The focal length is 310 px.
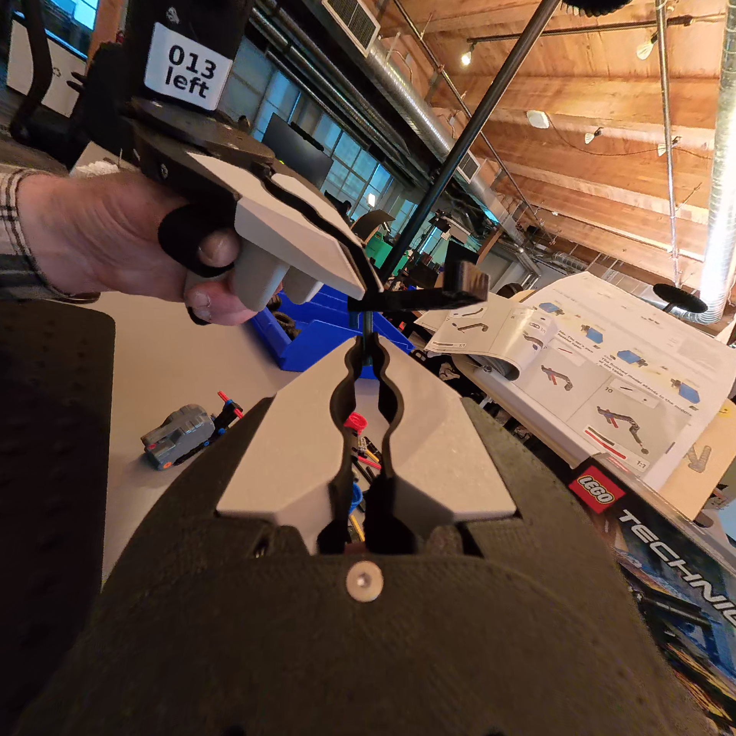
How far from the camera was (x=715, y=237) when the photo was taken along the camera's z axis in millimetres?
2979

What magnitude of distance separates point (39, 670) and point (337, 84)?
21.447 feet

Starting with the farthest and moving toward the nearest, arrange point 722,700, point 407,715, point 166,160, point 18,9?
1. point 18,9
2. point 722,700
3. point 166,160
4. point 407,715

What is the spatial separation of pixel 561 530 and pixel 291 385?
0.257 feet

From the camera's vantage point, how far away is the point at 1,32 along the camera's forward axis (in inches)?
146.82

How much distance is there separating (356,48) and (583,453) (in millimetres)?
5170

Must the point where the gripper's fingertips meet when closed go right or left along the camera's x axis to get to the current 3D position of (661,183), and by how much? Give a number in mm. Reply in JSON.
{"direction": "right", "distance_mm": 3474}

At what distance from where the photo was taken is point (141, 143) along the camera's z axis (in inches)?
5.30

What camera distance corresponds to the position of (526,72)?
3770 millimetres

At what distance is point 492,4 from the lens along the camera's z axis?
9.097 ft

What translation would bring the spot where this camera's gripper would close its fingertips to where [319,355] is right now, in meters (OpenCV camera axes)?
(-0.079, -0.005, 0.348)

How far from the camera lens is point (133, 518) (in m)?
0.215

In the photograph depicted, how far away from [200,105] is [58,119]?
8.080ft

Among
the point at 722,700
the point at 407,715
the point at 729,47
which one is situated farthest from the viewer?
the point at 729,47

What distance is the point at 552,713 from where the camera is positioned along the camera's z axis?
0.124ft

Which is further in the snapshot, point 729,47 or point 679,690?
point 729,47

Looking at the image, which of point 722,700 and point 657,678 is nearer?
point 657,678

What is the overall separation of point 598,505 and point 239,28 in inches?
16.27

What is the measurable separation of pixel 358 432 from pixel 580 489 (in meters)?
0.261

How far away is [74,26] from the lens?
148.57 inches

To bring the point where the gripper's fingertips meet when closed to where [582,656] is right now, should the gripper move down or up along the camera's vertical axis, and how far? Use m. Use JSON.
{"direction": "down", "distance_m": 0.054}

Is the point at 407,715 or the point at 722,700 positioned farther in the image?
the point at 722,700

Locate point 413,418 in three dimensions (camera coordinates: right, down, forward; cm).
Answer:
(1.3, 1.4, 8.7)

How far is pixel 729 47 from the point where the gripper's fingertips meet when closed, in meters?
2.827

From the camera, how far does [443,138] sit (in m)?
4.962

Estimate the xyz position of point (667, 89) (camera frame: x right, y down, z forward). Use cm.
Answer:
(219.3, -203.6, 226.1)

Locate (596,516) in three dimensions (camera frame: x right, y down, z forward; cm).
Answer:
(19.9, 12.9, 27.0)
